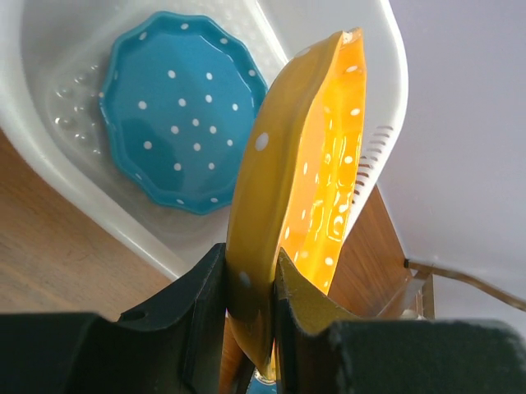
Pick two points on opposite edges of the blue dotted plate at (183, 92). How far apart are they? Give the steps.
Physical size ≈ 18.3 cm
Opposite edges: (149, 195), (206, 18)
Size in pixels = sqrt((206 - 149)^2 + (195 - 18)^2) = 186 px
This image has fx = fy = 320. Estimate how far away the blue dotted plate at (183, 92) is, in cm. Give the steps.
Depth = focal length * physical size / size in pixels = 320 * 18.3 / 186 = 31.5 cm
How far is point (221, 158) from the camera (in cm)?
35.9
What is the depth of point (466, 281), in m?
0.686
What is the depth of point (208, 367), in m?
0.092
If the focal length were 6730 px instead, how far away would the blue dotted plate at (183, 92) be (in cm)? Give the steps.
Depth = focal length * physical size / size in pixels = 6730 * 18.3 / 186 = 662.1 cm
